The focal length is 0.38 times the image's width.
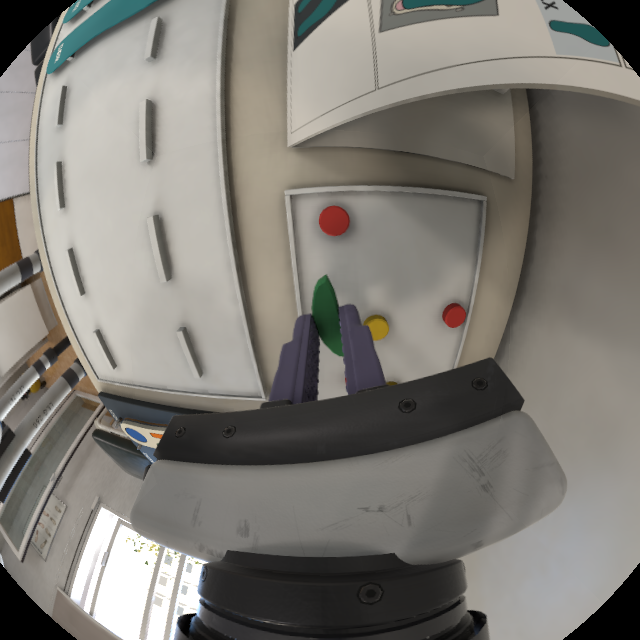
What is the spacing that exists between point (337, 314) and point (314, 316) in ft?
0.05

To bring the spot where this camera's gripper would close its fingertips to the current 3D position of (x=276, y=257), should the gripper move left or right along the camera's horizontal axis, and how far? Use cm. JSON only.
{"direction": "left", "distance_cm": 4.0}

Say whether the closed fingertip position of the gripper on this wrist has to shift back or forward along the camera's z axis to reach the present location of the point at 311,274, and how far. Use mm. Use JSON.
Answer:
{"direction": "forward", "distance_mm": 34}

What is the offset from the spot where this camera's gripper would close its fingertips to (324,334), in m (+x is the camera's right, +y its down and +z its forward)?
(-0.003, 0.007, 0.001)

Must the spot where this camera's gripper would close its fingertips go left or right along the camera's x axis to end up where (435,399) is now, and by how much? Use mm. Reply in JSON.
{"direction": "right", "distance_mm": 23}

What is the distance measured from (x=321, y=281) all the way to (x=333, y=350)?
4.8cm

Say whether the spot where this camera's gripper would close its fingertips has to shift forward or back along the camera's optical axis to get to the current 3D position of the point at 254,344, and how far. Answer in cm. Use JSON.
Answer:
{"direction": "forward", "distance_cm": 7.1}

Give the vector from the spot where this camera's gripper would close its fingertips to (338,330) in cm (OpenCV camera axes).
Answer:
(0.6, 0.5, -0.1)

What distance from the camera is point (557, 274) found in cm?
14.2

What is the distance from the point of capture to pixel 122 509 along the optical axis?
902 mm

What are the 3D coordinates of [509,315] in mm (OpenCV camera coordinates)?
(221, -5, 222)

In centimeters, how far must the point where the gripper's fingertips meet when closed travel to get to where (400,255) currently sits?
8.1

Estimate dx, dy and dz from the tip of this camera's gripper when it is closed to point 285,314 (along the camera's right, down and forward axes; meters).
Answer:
(-0.036, -0.007, 0.058)

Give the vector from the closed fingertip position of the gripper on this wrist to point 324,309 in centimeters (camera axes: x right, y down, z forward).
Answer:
(-0.3, -0.8, -0.8)

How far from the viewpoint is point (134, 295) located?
0.647ft

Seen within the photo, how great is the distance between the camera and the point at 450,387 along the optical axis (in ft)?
0.18

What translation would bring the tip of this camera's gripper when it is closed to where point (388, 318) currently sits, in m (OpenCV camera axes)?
(0.054, -0.003, 0.052)

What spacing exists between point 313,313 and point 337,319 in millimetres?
15

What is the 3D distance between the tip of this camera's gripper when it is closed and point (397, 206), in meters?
0.10

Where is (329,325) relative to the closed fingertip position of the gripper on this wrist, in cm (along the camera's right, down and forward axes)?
(0.0, 0.1, -0.3)
